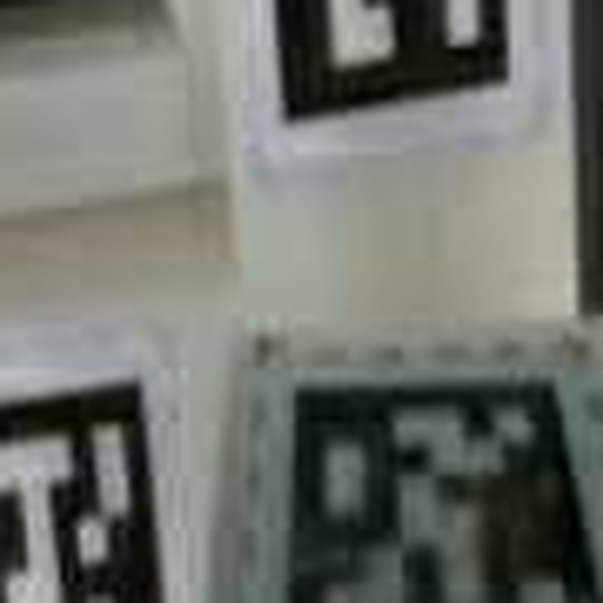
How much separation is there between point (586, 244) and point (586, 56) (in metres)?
0.020

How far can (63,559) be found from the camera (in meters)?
0.110

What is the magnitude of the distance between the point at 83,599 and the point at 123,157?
0.085 feet

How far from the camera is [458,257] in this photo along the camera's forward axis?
0.340ft

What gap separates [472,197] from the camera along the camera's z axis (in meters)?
0.102

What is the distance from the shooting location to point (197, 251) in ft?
0.351

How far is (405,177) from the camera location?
0.336ft

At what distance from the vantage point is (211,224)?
10.9 centimetres

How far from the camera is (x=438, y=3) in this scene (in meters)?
0.099

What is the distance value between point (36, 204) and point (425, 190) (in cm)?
4.1

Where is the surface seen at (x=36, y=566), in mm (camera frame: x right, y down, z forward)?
(-27, 15, 110)

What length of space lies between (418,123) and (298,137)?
12mm

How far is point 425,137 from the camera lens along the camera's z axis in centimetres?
10.2

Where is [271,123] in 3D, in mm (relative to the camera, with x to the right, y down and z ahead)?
(-3, -10, 102)

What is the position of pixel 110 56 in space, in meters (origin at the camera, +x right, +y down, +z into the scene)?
(-0.020, -0.014, 0.110)

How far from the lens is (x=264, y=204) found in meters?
0.104

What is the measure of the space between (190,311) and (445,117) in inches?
1.07

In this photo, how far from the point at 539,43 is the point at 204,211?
35mm
